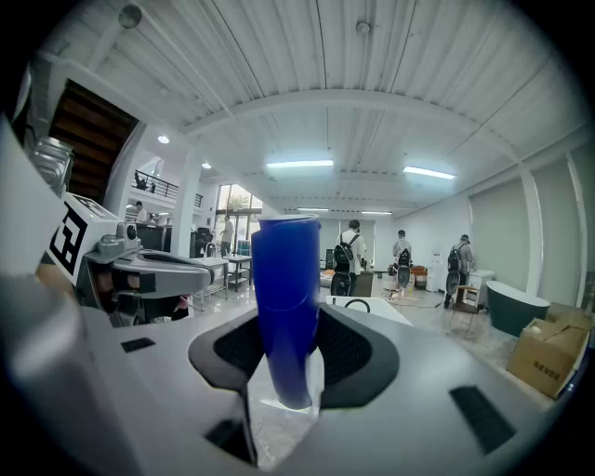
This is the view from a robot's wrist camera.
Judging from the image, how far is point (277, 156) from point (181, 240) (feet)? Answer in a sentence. Measured in 3D, the distance from point (277, 156) to point (181, 240) is 7.5 ft.
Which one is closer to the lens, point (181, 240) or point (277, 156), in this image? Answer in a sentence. The nearer to the camera, of point (181, 240) and point (277, 156), is point (181, 240).
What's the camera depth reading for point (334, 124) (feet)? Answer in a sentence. The distance between the lens and point (334, 124) is 5.4 ft.
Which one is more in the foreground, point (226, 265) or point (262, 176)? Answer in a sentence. When point (226, 265) and point (262, 176) are compared by distance to the camera, the closer is point (226, 265).
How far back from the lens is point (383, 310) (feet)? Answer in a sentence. Point (383, 310) lies at roughly 4.1 ft from the camera.
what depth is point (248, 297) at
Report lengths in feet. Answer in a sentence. The camera sees point (248, 297) at a depth of 9.1 ft.
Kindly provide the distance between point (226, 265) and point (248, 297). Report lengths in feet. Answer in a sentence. The actual distance between point (226, 265) and point (248, 297) is close to 2.7 ft.
